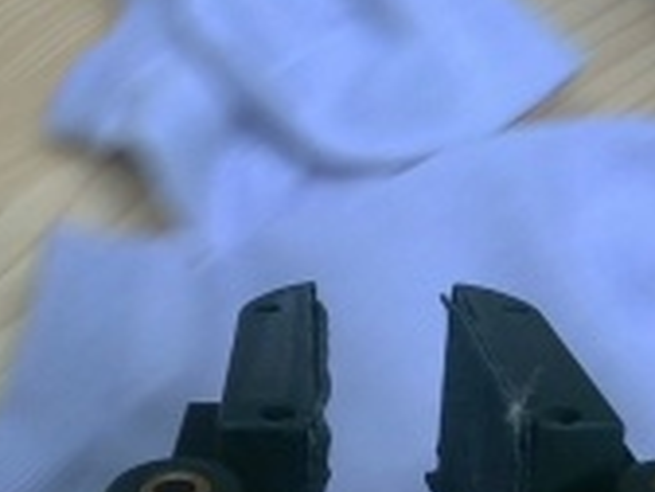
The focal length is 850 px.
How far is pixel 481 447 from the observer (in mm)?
83

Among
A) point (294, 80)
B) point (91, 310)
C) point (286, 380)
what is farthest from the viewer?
point (294, 80)

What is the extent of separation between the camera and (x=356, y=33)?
188 millimetres

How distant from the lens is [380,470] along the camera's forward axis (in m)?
0.143

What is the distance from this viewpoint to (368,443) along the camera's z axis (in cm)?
14.5

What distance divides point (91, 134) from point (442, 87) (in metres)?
0.074

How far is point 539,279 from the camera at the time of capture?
0.175 metres

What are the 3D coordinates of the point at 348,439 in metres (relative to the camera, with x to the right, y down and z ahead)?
(0.004, 0.034, 0.145)

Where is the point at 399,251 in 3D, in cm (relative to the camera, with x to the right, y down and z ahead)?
(1.4, 0.2, 17.2)

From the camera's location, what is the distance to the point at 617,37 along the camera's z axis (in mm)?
224

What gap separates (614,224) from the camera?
185 millimetres

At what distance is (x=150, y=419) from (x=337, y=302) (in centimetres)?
4.2

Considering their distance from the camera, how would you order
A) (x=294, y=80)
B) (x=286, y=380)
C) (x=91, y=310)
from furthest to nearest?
(x=294, y=80) → (x=91, y=310) → (x=286, y=380)

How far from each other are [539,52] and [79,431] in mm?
128

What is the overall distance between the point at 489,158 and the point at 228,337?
0.230ft

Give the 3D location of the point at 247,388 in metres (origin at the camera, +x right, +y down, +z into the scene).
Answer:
(-0.008, 0.013, 0.079)

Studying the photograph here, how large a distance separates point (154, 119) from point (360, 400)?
6.7 cm

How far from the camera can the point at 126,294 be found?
0.518ft

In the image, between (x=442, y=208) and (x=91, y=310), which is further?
(x=442, y=208)

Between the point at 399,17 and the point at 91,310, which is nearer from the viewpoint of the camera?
the point at 91,310

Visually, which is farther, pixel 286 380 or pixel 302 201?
pixel 302 201

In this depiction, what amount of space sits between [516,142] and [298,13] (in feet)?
0.179

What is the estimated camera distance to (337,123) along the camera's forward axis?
177mm
